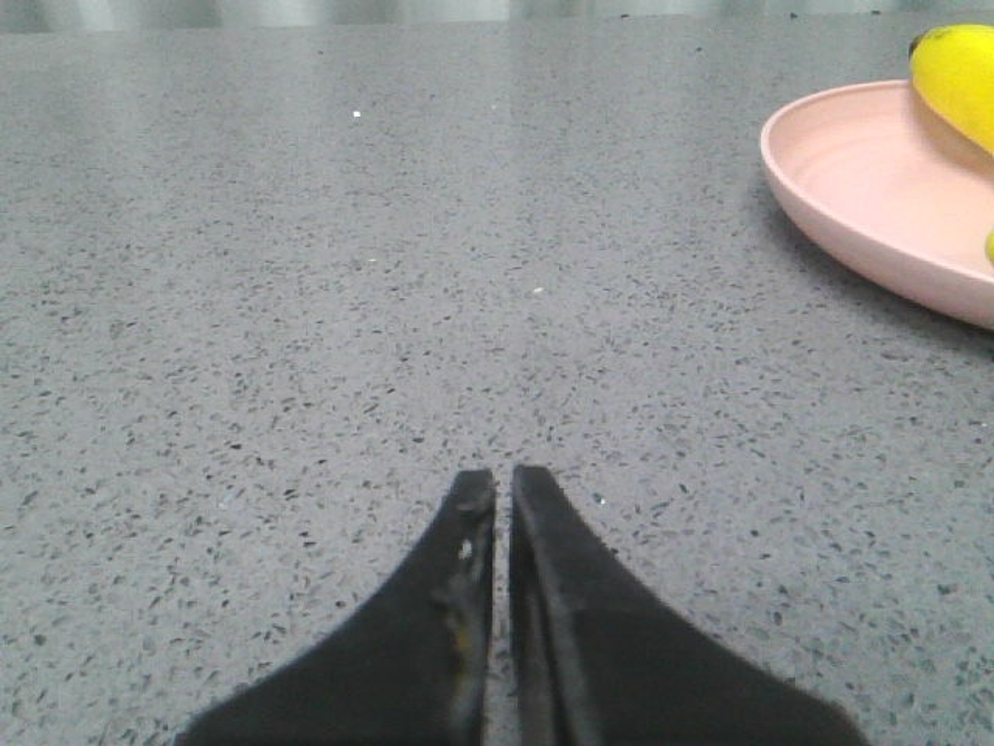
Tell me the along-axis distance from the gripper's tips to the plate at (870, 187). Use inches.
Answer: Around 8.7 in
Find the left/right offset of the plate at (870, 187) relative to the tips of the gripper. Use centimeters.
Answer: 15.7 cm to the right
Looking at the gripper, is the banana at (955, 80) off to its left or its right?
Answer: Right
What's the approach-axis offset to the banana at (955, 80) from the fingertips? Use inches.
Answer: Around 9.1 in
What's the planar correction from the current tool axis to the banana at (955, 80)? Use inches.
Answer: 7.5 in to the right, 2.4 in up
